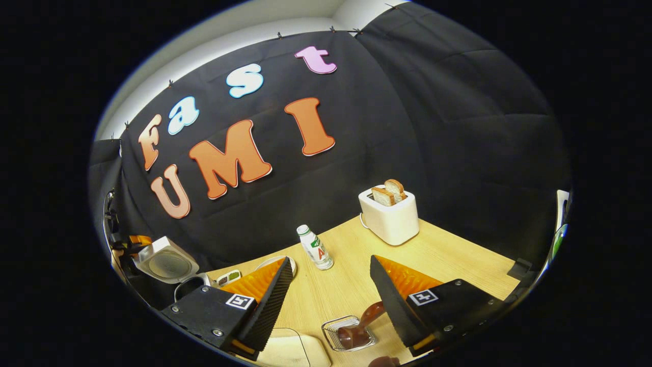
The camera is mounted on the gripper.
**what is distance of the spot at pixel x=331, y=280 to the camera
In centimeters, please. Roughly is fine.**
42 centimeters

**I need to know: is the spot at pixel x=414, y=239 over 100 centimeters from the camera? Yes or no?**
no

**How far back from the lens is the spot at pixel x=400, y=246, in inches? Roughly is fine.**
18 inches

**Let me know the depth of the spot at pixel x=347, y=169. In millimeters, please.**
791 millimeters

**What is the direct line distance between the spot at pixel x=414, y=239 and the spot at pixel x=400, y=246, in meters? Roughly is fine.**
0.05 meters

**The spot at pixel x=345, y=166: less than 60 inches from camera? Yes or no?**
yes

